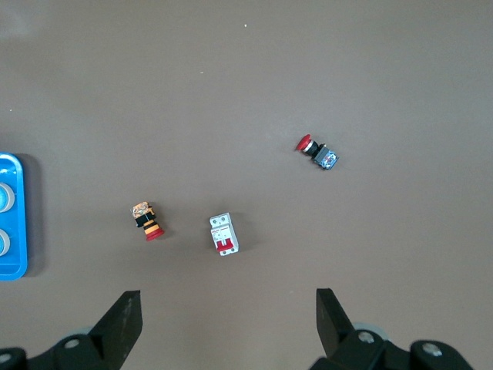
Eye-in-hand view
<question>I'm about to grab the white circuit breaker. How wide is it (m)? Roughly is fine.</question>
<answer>0.04 m</answer>
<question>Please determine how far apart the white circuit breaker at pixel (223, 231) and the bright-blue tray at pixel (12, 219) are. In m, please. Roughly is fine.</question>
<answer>0.46 m</answer>
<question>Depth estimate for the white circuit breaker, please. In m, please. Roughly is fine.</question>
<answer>0.56 m</answer>
